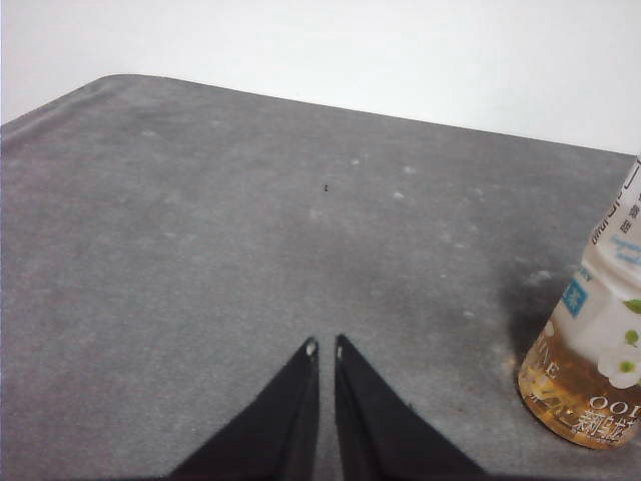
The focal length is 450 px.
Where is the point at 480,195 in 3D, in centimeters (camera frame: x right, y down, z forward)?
(17.2, -5.1, 51.6)

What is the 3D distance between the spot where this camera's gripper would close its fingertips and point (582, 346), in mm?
166

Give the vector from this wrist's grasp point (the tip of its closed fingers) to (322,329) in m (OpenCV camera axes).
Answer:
(-0.005, 0.030, 0.182)

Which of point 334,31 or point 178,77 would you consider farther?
point 178,77

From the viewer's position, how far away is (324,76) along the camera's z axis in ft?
2.22

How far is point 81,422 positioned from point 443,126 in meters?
0.63

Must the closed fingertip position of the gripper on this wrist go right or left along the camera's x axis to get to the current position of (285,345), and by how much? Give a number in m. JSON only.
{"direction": "left", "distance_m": 0.028}

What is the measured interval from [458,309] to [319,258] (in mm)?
115

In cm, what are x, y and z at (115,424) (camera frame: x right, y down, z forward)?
(-10.7, 9.2, 23.1)

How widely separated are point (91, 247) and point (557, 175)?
0.55m

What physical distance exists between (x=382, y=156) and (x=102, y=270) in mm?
360

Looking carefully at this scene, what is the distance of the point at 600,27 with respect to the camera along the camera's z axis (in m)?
0.61

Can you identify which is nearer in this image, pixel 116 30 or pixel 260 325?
pixel 260 325

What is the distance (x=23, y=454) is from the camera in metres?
0.21

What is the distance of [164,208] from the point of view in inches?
15.81

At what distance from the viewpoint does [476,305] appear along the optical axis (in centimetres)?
35.0

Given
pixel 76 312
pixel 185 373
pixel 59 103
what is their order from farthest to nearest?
pixel 59 103, pixel 76 312, pixel 185 373

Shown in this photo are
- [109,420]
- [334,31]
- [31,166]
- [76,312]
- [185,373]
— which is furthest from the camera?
[334,31]

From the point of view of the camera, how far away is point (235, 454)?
2.82 inches

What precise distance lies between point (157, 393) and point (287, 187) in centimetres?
26.2

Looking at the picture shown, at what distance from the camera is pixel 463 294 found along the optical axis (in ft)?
1.18

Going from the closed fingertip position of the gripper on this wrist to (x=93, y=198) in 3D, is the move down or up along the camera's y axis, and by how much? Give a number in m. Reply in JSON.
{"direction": "up", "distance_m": 0.067}

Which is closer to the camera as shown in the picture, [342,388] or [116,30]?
[342,388]

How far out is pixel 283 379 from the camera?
9.7 cm

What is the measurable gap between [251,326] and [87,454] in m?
0.11

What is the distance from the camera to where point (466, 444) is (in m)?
0.25

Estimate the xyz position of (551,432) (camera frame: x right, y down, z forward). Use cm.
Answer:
(12.8, 11.0, 26.2)
